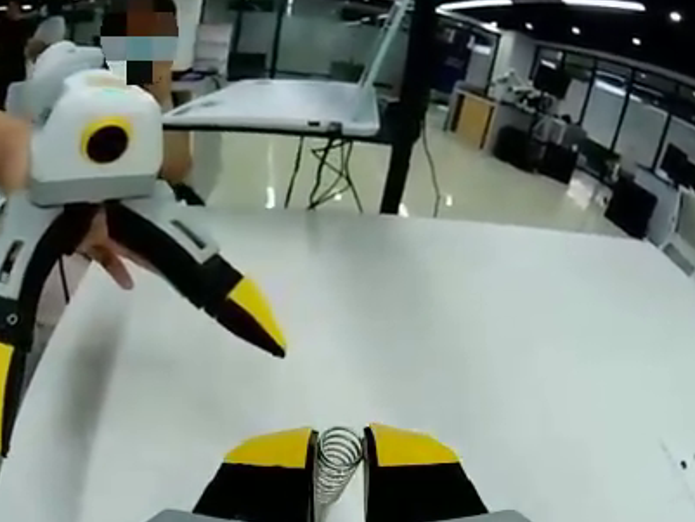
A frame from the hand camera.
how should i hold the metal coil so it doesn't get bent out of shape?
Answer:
grip it lightly from the sides and avoid pulling on it, since the thin wire can stretch or bend.
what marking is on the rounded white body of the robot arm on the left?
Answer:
it has a black circle with a yellow ring around it.
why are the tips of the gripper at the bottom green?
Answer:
they're not green, they're yellow and black.
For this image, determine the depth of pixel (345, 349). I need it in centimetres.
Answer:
About 31.3cm.
